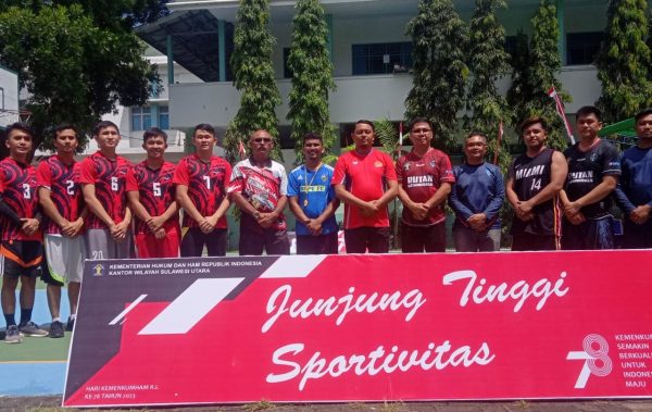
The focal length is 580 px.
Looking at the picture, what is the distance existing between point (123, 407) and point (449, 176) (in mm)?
3450

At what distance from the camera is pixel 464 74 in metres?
16.2

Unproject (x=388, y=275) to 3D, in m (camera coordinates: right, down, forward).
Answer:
(0.45, 0.50, 4.22)

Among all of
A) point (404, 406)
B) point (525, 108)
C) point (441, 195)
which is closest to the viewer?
point (404, 406)

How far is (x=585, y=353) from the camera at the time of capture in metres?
4.04

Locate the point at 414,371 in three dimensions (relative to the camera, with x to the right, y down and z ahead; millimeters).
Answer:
(616, 1149, 4051)

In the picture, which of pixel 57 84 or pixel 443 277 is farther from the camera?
pixel 57 84

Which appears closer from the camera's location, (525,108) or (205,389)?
(205,389)

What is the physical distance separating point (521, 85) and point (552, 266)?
45.3 feet

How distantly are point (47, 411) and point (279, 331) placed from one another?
5.34ft

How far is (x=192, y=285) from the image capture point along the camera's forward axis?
4.17 metres

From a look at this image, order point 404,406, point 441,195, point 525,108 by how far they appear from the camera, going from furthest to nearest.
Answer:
point 525,108 > point 441,195 > point 404,406

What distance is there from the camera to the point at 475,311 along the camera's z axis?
164 inches

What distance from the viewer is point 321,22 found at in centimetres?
1720

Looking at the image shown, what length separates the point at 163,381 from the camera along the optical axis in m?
4.00

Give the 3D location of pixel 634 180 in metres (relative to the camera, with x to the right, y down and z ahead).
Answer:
(2.78, -0.23, 5.26)

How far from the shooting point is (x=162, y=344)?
13.4 feet

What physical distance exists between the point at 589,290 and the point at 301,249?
2.70m

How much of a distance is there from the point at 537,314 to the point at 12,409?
372cm

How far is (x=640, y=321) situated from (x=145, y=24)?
22476mm

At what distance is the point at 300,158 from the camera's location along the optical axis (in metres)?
16.3

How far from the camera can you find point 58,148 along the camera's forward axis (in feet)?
20.2
